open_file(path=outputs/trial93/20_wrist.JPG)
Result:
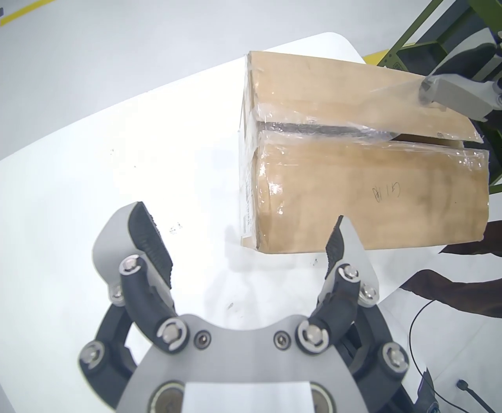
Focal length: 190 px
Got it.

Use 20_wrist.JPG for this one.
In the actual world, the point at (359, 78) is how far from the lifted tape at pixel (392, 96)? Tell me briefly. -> 5.0 cm
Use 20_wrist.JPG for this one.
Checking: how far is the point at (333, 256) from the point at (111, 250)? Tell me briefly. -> ~10.8 cm
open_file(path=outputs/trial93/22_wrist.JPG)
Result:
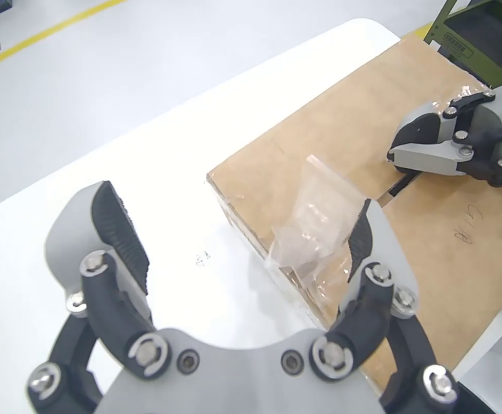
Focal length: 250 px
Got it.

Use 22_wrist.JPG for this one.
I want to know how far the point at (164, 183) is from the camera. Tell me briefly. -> I'd estimate 40.4 cm.
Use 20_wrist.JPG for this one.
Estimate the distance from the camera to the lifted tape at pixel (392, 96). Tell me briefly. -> About 23.0 cm from the camera.
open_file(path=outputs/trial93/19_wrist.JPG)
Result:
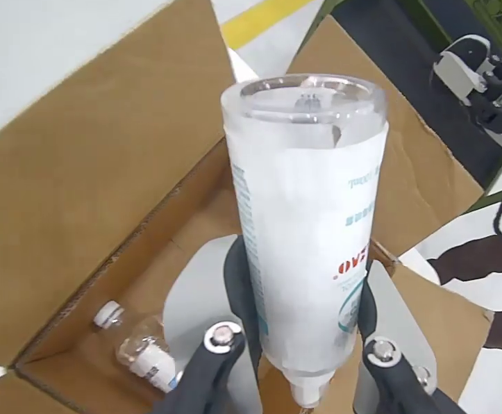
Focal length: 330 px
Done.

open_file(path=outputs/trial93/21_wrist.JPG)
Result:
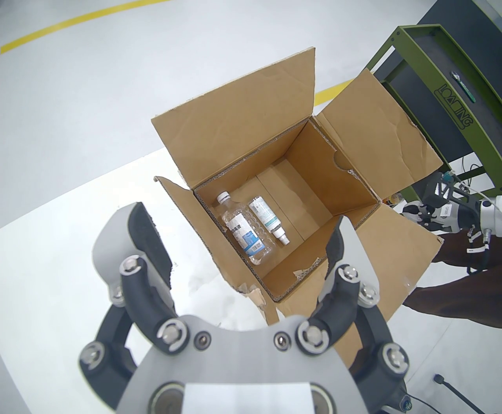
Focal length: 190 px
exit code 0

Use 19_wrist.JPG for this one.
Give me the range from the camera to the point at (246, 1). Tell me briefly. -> Depth: 144.2 cm.
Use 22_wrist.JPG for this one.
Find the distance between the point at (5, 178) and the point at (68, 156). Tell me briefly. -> Roughly 33.1 cm.
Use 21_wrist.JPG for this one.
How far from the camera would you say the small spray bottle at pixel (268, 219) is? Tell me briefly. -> 45.8 cm, roughly.
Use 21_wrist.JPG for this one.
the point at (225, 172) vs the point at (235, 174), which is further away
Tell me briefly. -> I'd go with the point at (235, 174).
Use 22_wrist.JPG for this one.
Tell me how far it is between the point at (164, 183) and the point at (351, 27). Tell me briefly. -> It's about 52.6 cm.
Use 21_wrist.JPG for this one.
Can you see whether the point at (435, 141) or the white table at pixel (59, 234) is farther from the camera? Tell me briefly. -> The point at (435, 141), it's more distant.
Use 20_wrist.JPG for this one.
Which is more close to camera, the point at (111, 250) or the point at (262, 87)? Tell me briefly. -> Closer: the point at (111, 250)
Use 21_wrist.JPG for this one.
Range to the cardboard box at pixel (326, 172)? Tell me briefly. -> Maybe 45.0 cm.
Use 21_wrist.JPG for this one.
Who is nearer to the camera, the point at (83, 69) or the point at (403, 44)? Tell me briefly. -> The point at (403, 44) is nearer.
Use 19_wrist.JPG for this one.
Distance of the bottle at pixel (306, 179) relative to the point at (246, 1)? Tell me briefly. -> Roughly 157.1 cm.
